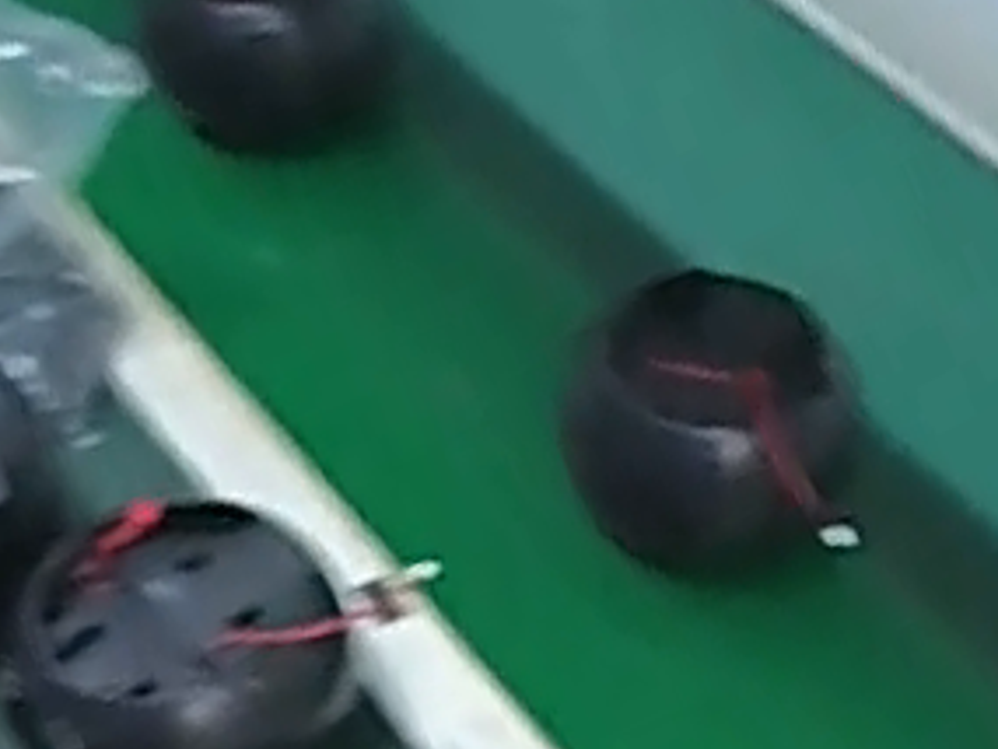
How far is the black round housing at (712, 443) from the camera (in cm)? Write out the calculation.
Edges: (710, 269), (710, 581)
Actual span ≈ 13.8 cm
Span in the image = 581 - 269 = 312 px
Focal length ≈ 1990 px
Depth = focal length · actual span / span in the image = 1990 · 13.8 / 312 = 88.0 cm
